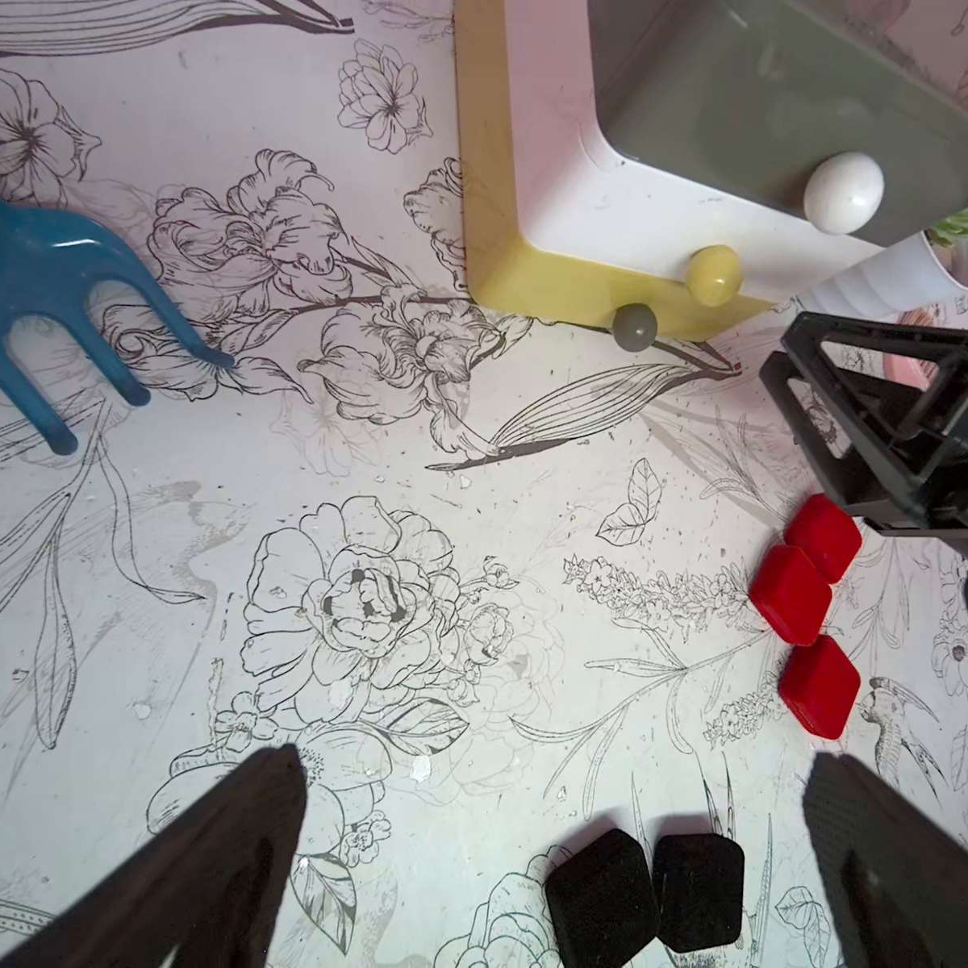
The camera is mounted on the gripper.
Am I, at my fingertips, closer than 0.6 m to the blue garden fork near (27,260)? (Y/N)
Y.
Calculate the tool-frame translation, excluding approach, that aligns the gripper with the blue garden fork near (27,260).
22.3 cm left; 6.1 cm up.
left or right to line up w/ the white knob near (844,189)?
Right.
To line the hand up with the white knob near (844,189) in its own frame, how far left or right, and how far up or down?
11.5 cm right; 8.5 cm up.
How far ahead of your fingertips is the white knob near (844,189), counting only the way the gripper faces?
18.0 cm.
